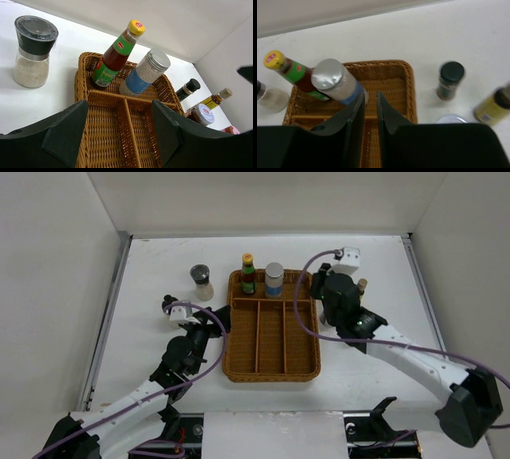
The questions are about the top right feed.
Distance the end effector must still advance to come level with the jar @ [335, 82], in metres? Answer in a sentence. Moving straight along its axis, the tool tip reaches the level of the jar @ [335, 82] after 0.081 metres.
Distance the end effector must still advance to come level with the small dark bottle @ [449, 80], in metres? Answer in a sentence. Moving straight along its axis, the tool tip reaches the level of the small dark bottle @ [449, 80] after 0.088 metres.
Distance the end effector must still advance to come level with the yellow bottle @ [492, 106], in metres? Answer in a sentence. Moving straight along its axis, the tool tip reaches the level of the yellow bottle @ [492, 106] after 0.043 metres.
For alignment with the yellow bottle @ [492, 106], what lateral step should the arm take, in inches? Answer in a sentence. The left/right displacement of the yellow bottle @ [492, 106] relative to the tool tip is 7.4 inches right.
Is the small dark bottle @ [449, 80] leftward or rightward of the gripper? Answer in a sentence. Horizontally, the small dark bottle @ [449, 80] is offset from the gripper to the right.
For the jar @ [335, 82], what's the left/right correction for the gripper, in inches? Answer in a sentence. The side-to-side move that centers the gripper on the jar @ [335, 82] is 2.3 inches left.
